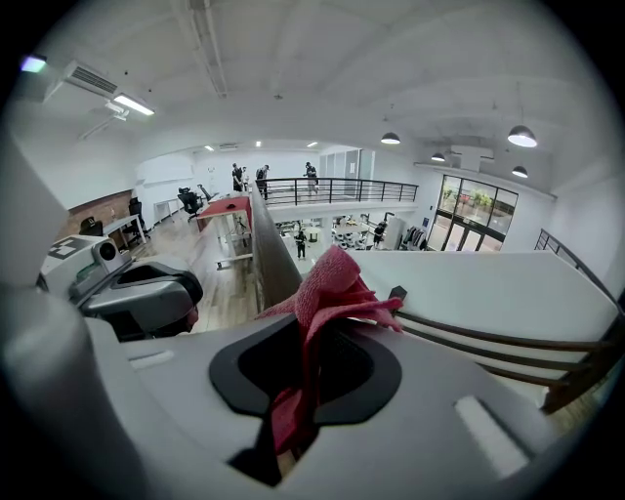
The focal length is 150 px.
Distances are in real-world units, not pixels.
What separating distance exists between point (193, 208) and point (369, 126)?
5.390 m

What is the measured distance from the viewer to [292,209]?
4398mm

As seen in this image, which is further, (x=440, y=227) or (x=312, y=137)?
(x=440, y=227)

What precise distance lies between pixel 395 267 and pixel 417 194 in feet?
20.814

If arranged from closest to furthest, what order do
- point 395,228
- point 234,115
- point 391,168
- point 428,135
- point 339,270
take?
point 339,270 → point 234,115 → point 428,135 → point 391,168 → point 395,228

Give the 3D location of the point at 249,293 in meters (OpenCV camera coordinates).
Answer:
(-0.634, 0.497, 1.393)

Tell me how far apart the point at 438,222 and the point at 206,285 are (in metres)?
7.991

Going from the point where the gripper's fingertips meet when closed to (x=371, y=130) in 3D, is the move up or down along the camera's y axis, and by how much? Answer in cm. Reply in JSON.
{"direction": "up", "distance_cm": 350.3}

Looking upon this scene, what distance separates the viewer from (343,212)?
194.65 inches

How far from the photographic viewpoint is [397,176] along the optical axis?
521.6cm

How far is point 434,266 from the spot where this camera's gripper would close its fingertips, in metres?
1.555

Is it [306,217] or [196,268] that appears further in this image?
[306,217]

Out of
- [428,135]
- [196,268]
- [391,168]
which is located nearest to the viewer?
[196,268]

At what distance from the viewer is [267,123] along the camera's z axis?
3.046m

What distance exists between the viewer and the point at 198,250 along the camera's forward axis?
2141 millimetres

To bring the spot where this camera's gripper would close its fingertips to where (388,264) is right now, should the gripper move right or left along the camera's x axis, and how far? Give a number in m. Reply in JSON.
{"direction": "right", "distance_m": 0.968}

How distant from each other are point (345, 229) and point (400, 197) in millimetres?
2881

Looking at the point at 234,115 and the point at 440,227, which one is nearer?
the point at 234,115

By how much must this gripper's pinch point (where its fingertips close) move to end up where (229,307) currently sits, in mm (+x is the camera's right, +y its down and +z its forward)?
(-787, 547, 1137)

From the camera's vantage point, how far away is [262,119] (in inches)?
115.30

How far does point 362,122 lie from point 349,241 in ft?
13.436

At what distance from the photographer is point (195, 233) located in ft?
8.787

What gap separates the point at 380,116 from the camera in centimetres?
313.0

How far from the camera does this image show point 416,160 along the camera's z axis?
479.5 centimetres

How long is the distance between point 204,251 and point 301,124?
3797mm

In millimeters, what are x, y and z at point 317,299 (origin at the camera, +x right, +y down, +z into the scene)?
(4, 38, 98)

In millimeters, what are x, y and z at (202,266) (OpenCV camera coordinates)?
(-1541, 304, 1794)
